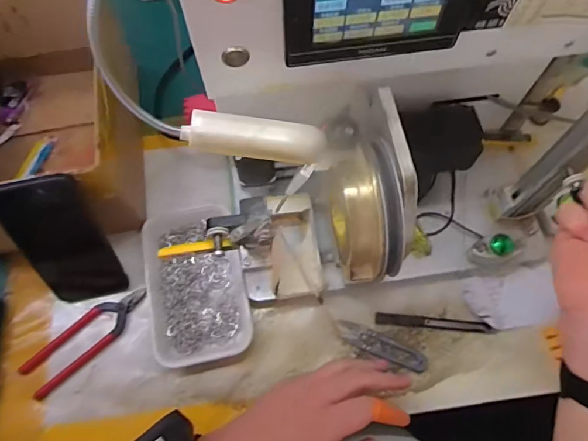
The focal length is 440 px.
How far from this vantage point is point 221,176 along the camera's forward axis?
555 mm

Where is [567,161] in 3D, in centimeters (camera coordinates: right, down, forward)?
(24.1, -5.2, 38.9)

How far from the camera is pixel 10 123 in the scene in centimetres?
58.5

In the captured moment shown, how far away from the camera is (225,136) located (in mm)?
260

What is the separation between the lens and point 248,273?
48.7cm

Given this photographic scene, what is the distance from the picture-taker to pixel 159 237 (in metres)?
0.516

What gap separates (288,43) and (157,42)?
1.135 feet

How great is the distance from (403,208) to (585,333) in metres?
0.161

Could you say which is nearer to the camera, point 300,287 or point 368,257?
point 368,257

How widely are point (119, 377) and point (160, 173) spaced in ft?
0.791

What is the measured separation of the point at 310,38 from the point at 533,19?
173mm

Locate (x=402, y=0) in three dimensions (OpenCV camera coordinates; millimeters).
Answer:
(75, -151, 303)

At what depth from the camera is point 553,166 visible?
40.1 centimetres

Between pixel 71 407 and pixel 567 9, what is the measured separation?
1.845ft

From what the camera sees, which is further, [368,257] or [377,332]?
[377,332]

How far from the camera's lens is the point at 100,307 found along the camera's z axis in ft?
1.597

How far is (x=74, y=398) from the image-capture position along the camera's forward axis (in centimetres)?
44.6

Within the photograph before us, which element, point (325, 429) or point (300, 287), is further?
point (300, 287)

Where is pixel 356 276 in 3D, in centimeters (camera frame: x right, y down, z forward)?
(5.2, 4.7, 37.2)

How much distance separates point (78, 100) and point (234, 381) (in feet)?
1.561

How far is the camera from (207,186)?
0.540 meters
